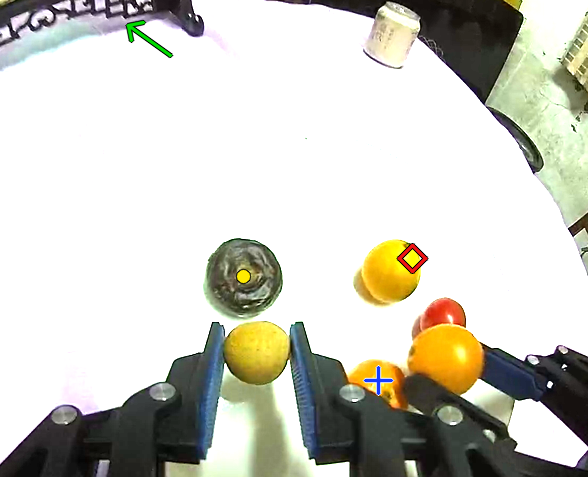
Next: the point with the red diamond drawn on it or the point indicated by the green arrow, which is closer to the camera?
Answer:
the point with the red diamond drawn on it
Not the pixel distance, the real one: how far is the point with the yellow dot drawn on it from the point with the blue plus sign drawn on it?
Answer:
83 mm
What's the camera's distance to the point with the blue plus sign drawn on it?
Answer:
141 mm
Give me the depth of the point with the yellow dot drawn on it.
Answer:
158 mm
